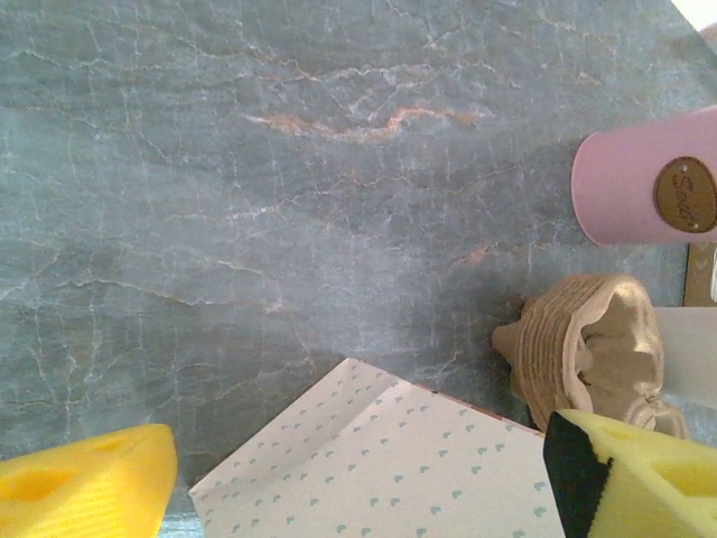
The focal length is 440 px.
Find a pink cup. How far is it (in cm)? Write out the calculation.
Pixel: (639, 179)
Edges: (643, 122), (645, 242)
Apparent size = √((645 - 643)² + (242 - 122)²) = 120 px
True size ≈ 9.7 cm
Depth = focal length × true size / apparent size = 440 × 9.7 / 120 = 35.6 cm
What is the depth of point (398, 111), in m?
0.286
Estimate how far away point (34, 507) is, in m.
0.061
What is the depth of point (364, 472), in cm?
16.9
